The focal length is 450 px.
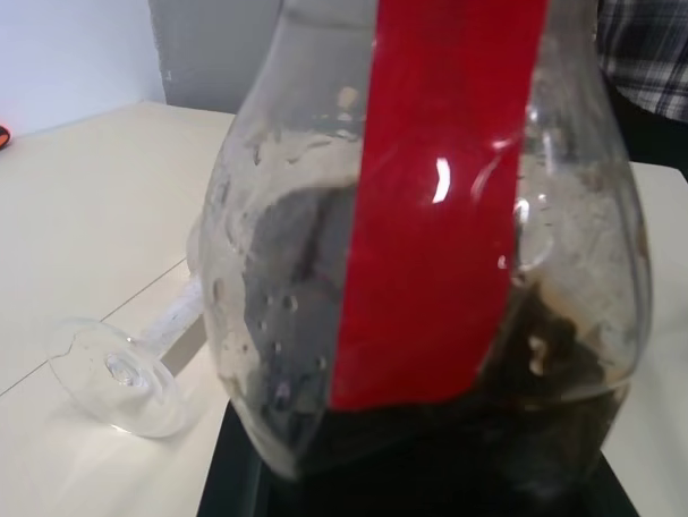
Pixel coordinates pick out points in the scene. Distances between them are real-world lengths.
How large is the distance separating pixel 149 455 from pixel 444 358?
0.605 ft

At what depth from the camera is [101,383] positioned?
0.702ft

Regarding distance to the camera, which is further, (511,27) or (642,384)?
(642,384)

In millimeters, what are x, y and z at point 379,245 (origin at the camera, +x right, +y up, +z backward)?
(7, 3, -89)

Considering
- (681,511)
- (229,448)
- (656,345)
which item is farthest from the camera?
(656,345)

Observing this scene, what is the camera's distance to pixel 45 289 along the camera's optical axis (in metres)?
0.314

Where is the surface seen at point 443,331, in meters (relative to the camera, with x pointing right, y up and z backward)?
(0.018, -0.013, -0.080)

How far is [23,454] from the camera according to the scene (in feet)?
0.670

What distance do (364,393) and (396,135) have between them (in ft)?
0.183

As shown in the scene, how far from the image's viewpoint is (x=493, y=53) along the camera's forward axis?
9.6cm

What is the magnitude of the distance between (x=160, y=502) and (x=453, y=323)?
17.0cm

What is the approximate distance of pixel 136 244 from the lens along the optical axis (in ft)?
1.206

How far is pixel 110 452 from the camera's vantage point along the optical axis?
0.675 ft

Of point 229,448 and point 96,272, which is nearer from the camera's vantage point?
point 229,448

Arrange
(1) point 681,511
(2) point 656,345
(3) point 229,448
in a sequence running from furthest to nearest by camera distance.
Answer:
1. (2) point 656,345
2. (1) point 681,511
3. (3) point 229,448

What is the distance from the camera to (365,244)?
9.0cm

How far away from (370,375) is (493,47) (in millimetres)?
74

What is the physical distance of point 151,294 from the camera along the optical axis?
0.312 metres

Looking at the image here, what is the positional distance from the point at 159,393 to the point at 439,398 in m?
0.173

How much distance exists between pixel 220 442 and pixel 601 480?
60 mm

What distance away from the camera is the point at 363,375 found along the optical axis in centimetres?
7.5

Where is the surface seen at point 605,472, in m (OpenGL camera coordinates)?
(0.040, -0.033, -0.067)
